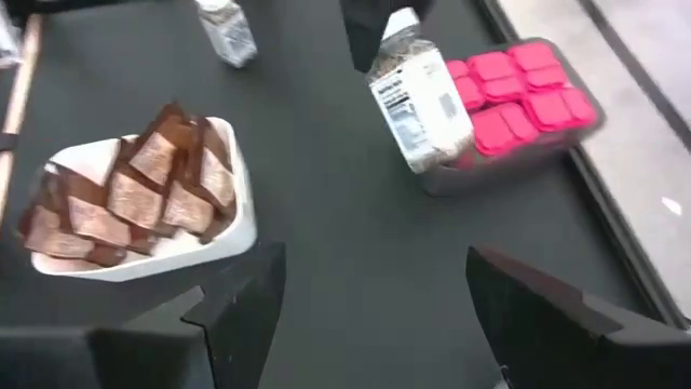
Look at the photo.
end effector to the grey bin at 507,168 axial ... 285 millimetres
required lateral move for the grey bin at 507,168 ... right
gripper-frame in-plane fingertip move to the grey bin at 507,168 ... 171 millimetres to the right, 53 millimetres down
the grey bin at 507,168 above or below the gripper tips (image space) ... above
